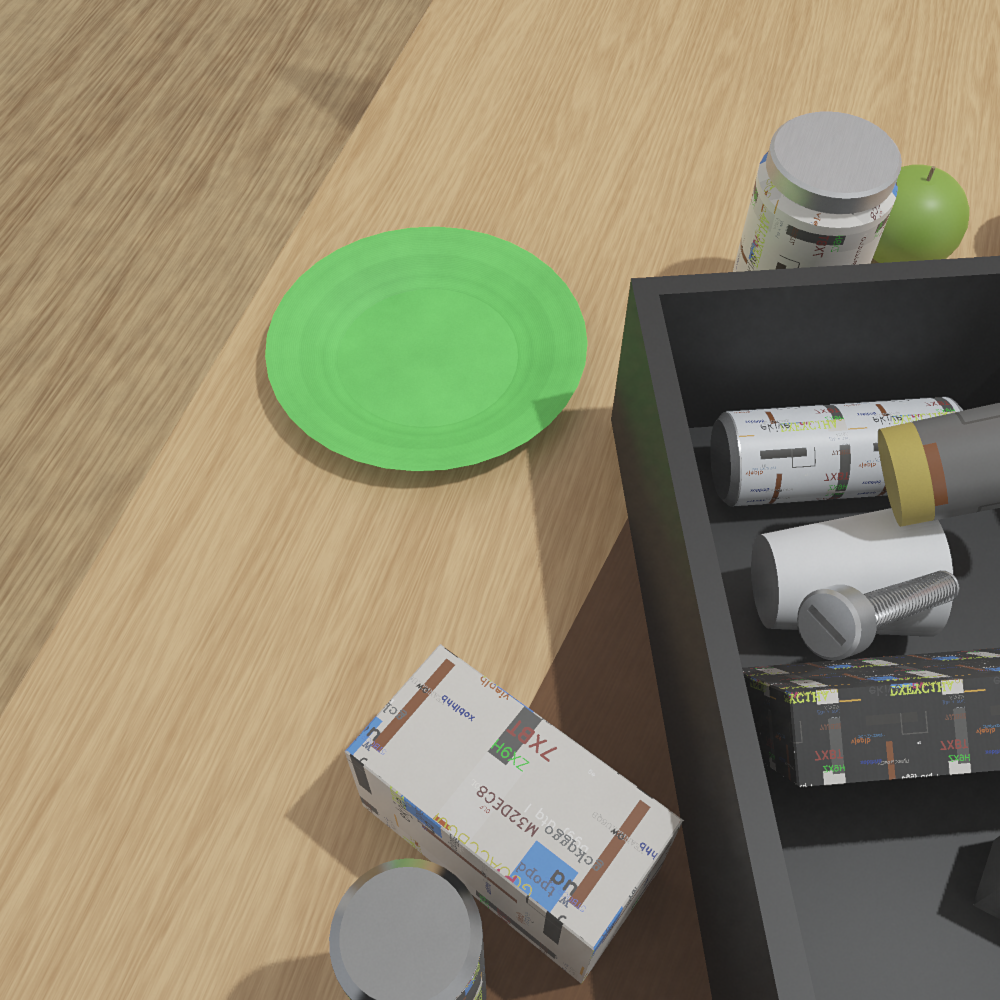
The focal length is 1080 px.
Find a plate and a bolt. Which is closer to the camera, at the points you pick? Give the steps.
Plate: at (426, 348), depth ~ 68.7 cm
Bolt: at (857, 615), depth ~ 44.5 cm
Depths: 44.5 < 68.7
Answer: bolt
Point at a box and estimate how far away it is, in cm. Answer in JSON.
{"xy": [512, 809], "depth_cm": 45.3}
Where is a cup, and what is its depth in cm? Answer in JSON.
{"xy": [849, 561], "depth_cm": 53.1}
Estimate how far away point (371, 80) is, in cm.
222.5
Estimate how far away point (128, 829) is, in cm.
52.6
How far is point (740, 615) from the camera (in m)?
0.58
